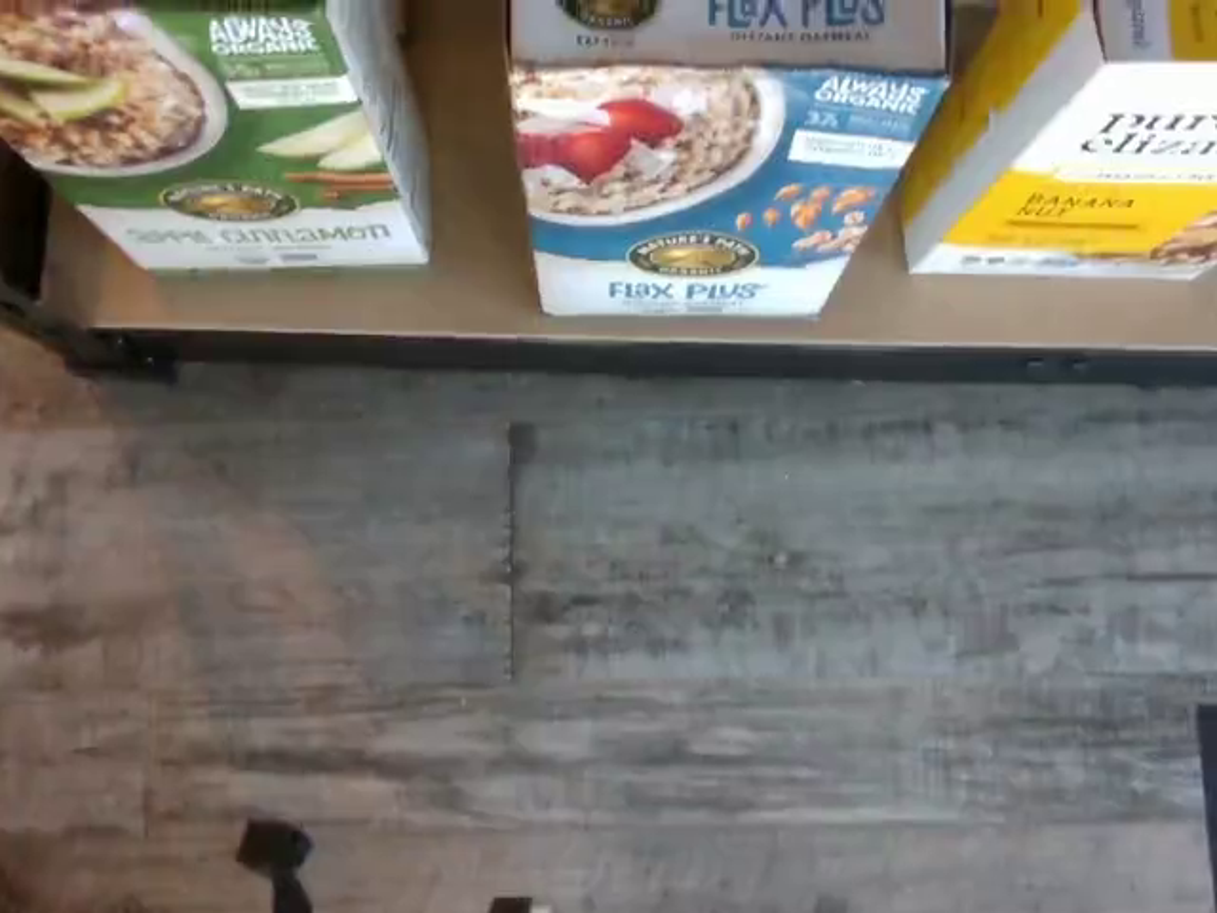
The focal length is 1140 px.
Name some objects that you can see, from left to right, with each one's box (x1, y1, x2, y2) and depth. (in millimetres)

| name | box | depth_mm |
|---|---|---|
| green oatmeal box | [0, 0, 430, 272] | 381 |
| blue oatmeal box | [512, 63, 947, 316] | 386 |
| yellow cereal box | [901, 0, 1217, 280] | 371 |

